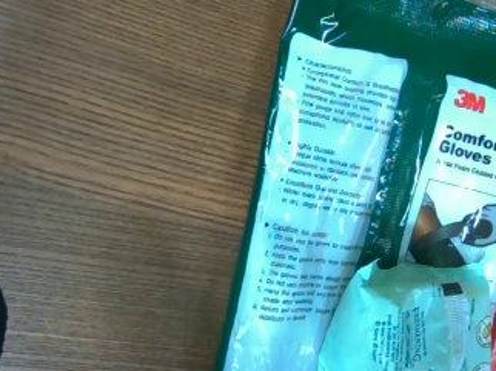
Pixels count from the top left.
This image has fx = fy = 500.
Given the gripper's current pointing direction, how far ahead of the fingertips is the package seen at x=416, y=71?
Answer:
5.1 in.
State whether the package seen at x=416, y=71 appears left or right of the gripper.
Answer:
Right.
